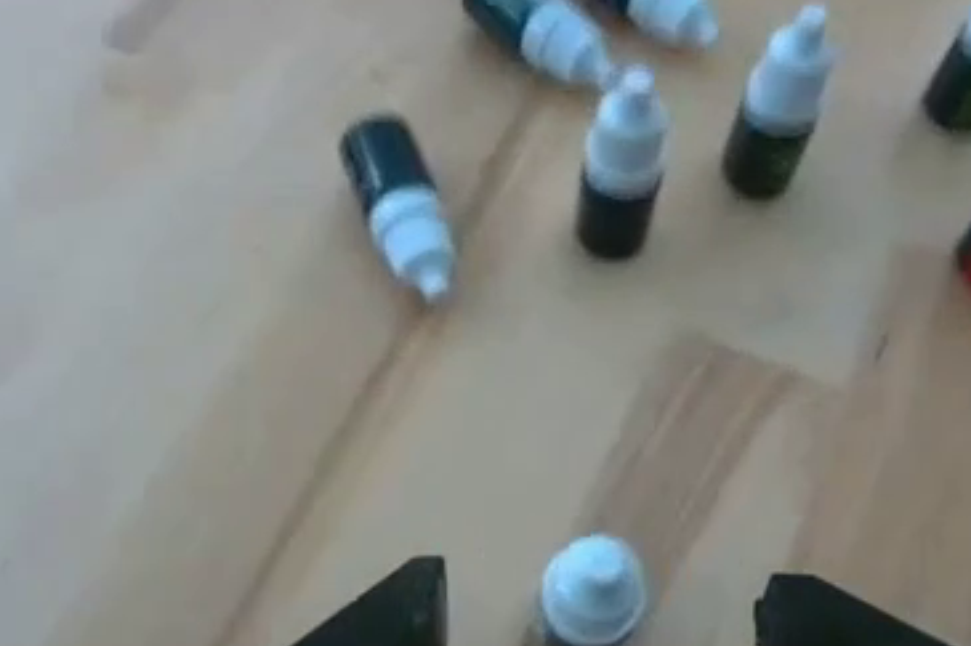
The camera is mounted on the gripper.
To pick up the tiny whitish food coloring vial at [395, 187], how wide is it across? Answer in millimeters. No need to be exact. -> 16 mm
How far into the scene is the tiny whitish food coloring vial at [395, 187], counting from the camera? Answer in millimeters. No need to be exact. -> 195 mm
